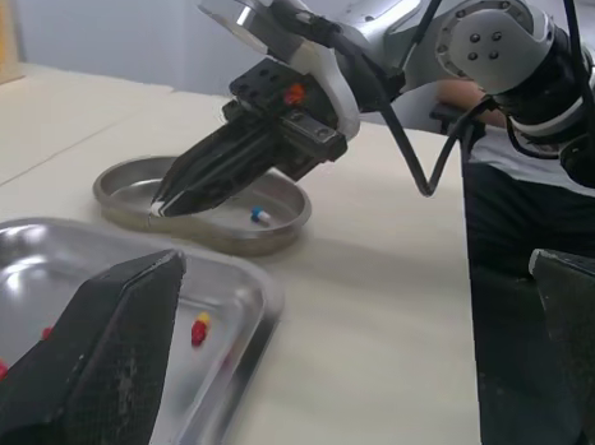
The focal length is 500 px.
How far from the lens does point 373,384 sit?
10.91 inches

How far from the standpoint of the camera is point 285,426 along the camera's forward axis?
0.25 m

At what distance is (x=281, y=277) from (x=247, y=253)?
1.19 inches

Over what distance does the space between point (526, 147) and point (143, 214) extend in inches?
11.02

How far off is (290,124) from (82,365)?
23.7 centimetres

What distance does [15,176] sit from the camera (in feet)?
1.45

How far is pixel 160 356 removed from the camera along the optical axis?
88 millimetres

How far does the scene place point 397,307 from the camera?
1.099ft

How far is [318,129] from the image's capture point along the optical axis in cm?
28.4

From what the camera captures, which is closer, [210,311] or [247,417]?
[247,417]

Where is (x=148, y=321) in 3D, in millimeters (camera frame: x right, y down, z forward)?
(-24, 16, 82)

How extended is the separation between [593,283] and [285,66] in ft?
0.78

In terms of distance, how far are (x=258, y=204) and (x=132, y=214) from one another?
0.11 m

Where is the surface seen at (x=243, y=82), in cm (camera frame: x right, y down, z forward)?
(-3.1, -8.3, 29.8)

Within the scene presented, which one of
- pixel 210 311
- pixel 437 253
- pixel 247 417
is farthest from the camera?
pixel 437 253

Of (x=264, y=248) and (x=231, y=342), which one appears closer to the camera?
(x=231, y=342)

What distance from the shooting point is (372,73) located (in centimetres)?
28.9

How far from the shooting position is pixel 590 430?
79mm

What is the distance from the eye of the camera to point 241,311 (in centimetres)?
30.2

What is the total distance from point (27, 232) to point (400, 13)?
0.27 meters

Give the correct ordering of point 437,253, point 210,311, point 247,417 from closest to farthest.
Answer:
1. point 247,417
2. point 210,311
3. point 437,253

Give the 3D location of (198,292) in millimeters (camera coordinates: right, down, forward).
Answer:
(-60, 43, 313)
